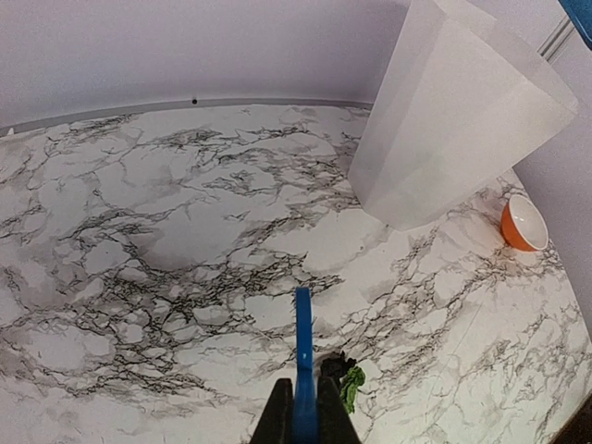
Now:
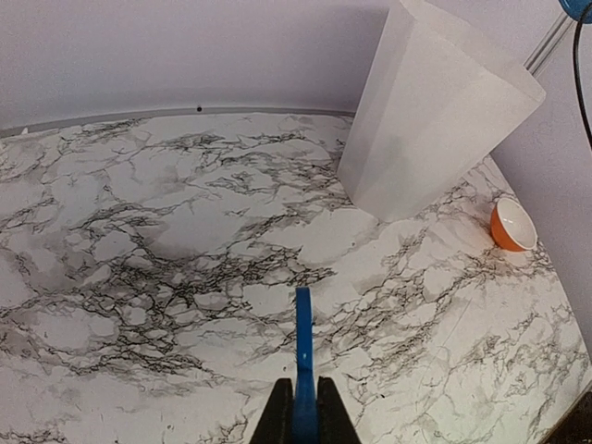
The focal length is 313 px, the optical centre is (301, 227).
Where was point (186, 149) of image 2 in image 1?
[180, 146]
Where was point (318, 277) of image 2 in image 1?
[325, 285]
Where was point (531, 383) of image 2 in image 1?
[539, 387]
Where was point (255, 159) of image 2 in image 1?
[255, 156]
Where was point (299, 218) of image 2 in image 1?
[303, 221]
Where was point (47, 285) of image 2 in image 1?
[38, 301]
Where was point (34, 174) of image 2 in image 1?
[20, 179]
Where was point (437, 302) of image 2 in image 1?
[447, 307]
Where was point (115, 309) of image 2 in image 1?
[110, 326]
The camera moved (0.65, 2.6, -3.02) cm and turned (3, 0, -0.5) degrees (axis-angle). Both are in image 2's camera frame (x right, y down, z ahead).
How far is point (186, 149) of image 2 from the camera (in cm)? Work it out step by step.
Match in image 1: (180, 146)
Lens distortion: too large to triangulate
Depth by eye ≈ 45.4 cm
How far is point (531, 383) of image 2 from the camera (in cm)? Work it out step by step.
Match in image 1: (539, 387)
Lens distortion: too large to triangulate
Depth by eye ≈ 39.1 cm
